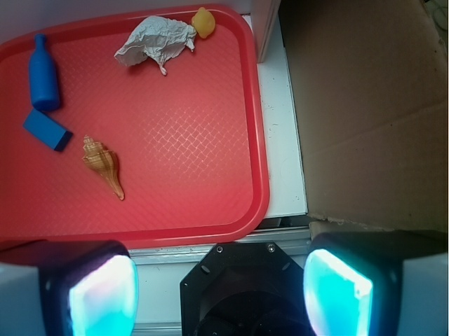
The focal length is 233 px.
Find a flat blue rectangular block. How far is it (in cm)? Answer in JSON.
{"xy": [48, 130], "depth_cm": 28.5}
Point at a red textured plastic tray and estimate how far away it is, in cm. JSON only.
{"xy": [197, 168], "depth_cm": 29.2}
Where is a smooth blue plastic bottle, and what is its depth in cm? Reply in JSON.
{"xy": [43, 74], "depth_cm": 28.5}
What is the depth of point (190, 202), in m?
0.290
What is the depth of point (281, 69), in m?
0.304
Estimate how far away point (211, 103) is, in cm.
29.8
